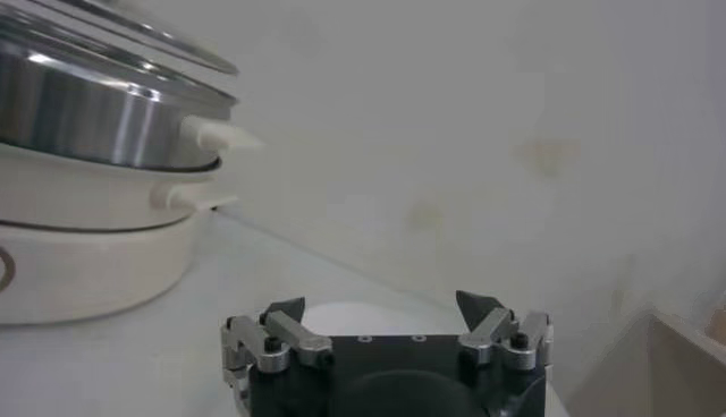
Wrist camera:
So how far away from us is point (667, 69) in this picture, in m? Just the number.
0.575
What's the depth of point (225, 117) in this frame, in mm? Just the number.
374
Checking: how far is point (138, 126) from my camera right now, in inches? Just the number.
11.2
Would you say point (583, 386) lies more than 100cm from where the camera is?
No.
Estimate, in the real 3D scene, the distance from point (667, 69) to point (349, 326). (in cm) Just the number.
62.1
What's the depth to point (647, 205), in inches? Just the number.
24.4
